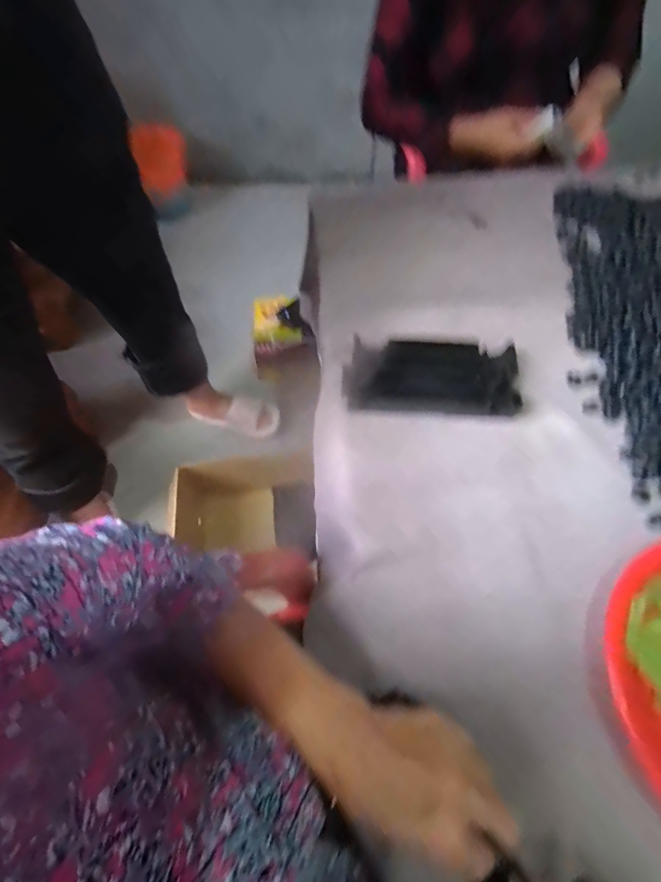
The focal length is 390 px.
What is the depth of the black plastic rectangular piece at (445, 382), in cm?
46.9
